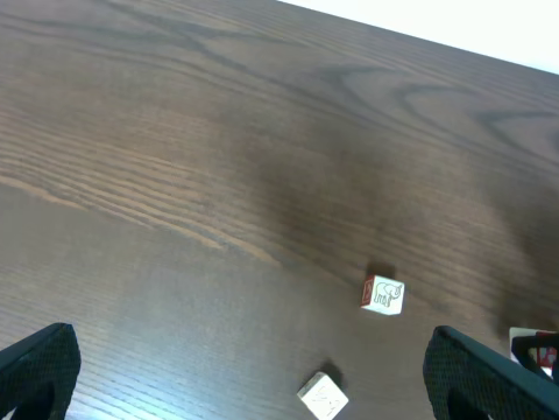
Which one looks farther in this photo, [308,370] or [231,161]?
[231,161]

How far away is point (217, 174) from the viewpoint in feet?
1.380

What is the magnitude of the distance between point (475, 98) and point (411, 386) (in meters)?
0.358

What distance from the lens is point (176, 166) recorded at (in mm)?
417

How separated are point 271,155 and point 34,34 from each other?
33.8 centimetres

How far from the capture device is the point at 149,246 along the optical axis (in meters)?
0.385

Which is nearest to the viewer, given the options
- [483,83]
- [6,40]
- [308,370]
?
[308,370]

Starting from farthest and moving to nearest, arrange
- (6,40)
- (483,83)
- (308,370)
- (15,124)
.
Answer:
(483,83), (6,40), (15,124), (308,370)

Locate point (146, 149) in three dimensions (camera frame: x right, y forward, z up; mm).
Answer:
(-152, 418, 68)

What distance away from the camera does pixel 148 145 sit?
421 millimetres

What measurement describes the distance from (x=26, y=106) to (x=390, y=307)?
45.6 centimetres

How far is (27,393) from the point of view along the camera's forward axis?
7.2cm

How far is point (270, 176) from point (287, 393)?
22.3cm

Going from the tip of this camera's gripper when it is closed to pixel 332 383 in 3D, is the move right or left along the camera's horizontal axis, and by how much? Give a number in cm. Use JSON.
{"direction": "right", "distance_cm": 5.5}

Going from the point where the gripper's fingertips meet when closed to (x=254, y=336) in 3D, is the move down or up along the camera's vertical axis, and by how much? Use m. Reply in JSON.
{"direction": "down", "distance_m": 0.091}

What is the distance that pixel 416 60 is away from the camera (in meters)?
0.509

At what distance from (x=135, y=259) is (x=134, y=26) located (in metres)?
0.304

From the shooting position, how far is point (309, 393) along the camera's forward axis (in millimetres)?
335

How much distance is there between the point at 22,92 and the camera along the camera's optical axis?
0.420 metres

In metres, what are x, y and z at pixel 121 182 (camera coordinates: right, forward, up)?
(-0.174, 0.402, 0.030)

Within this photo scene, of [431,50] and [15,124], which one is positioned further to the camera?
[431,50]

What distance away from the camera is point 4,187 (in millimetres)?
382

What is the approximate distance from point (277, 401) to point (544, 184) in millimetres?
396

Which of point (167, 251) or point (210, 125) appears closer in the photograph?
point (167, 251)

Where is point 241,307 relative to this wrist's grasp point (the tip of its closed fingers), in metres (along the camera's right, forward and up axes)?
(-0.030, 0.284, -0.064)

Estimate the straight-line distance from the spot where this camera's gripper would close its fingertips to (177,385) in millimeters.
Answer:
298

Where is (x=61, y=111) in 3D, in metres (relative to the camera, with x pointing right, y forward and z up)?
(-0.255, 0.419, 0.115)
